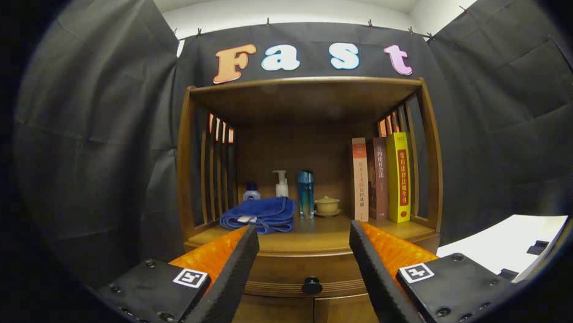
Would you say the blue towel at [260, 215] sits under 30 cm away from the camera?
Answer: No
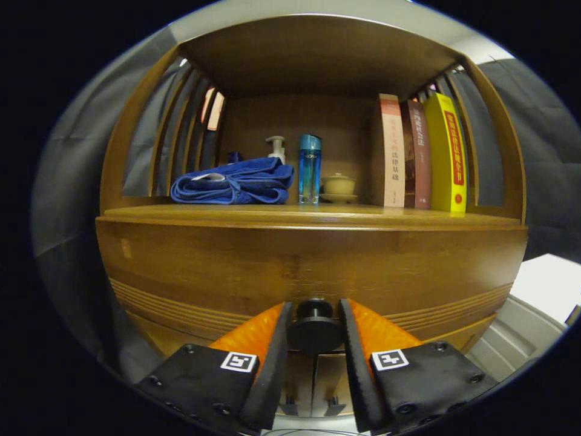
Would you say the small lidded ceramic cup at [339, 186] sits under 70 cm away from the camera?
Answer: Yes
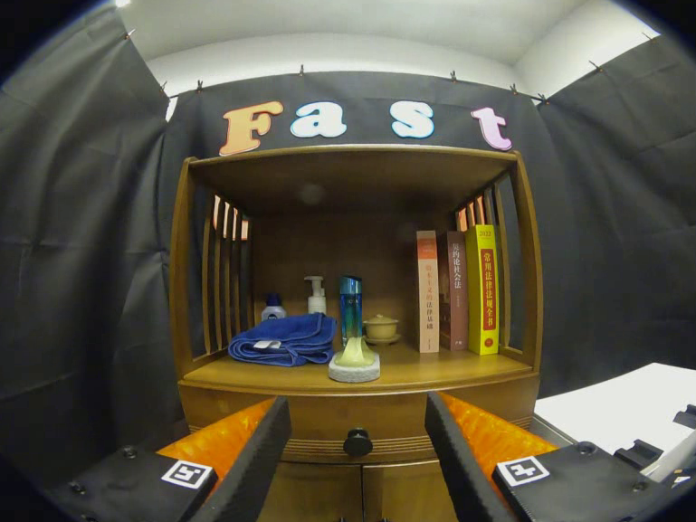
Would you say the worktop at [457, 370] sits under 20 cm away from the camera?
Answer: No
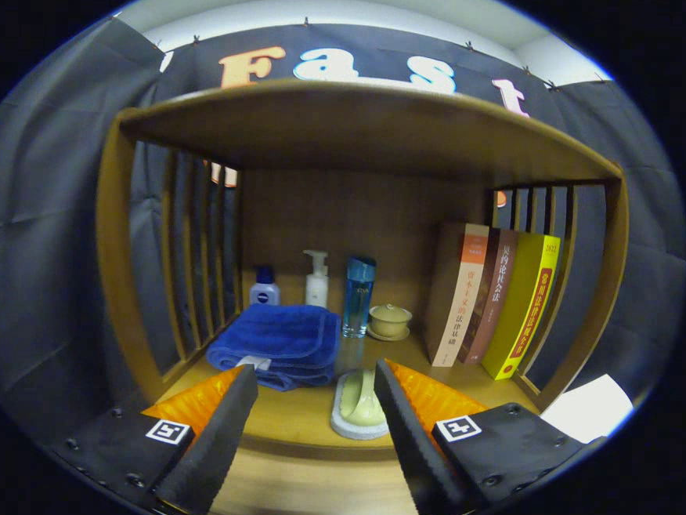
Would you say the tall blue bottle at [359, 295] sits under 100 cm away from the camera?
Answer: Yes
